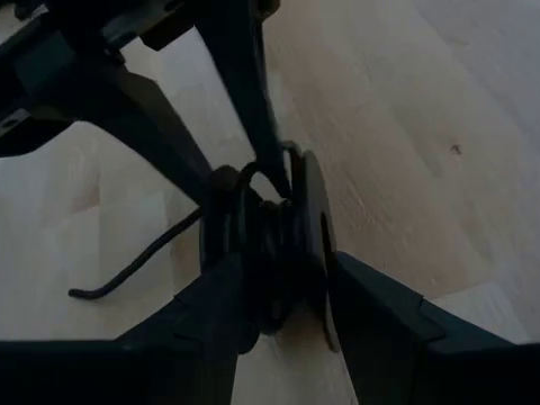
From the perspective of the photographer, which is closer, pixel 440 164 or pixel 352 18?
pixel 440 164

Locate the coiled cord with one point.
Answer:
[264, 253]

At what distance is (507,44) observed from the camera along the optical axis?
0.190 metres

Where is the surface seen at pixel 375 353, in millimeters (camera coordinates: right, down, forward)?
(21, 31, 75)

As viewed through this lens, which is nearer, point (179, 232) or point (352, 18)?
point (179, 232)

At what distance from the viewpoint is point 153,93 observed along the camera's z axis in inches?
5.19

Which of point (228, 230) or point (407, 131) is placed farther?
point (407, 131)

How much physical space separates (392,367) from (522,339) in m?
0.080

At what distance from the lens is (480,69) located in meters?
0.187

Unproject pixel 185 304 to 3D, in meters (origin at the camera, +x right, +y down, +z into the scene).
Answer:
(-0.017, 0.020, 0.071)

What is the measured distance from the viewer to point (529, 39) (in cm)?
18.8

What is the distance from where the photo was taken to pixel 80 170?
0.236 metres

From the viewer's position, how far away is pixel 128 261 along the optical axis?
182 mm

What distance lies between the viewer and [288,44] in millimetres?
237

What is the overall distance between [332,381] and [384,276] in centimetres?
6.1

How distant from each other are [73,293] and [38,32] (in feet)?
0.415

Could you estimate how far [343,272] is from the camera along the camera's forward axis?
0.293ft

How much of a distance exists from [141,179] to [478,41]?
20.0 centimetres
